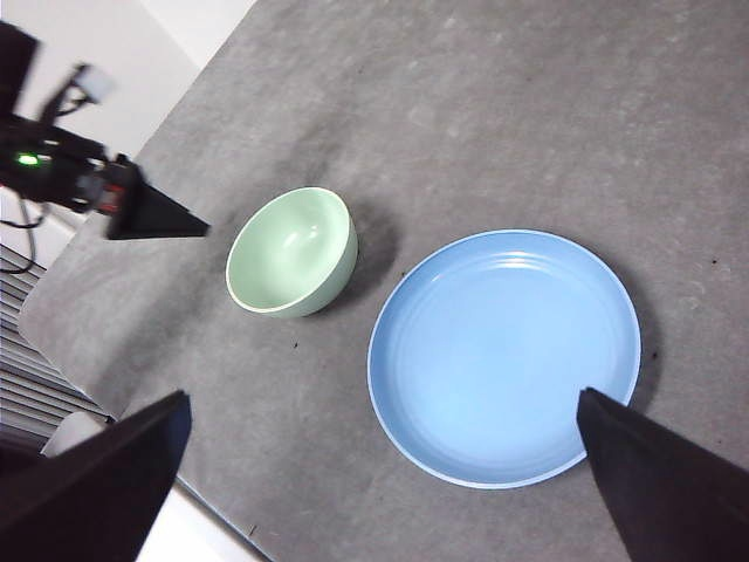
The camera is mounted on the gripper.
Measured only along the gripper's pointing direction, how far away from the fingertips is the blue plate located at (506, 355)? Reply in plain English. -> The approach depth from the fingertips to the blue plate located at (506, 355) is about 24.7 cm.
Is the blue plate located at (506, 355) positioned to the left or right of the gripper in this frame? Reply in plain English. -> In the photo, the blue plate located at (506, 355) is found to the right of the gripper.
